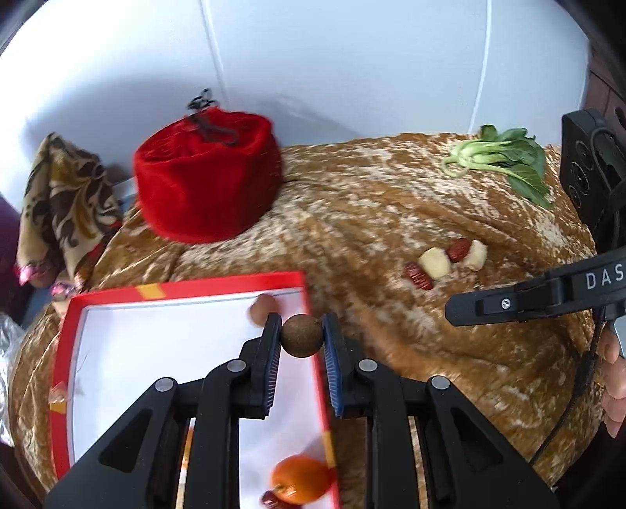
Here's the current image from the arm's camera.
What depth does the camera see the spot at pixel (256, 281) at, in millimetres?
About 182 mm
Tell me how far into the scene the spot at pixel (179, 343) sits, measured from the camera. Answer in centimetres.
About 17.2 cm
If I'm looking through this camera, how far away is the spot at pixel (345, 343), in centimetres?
About 9.2 cm
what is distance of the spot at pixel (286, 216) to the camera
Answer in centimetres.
About 23.8 cm
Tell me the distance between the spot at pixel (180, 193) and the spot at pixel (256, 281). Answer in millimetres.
About 101 mm
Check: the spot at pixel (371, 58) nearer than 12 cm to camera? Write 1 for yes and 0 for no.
0
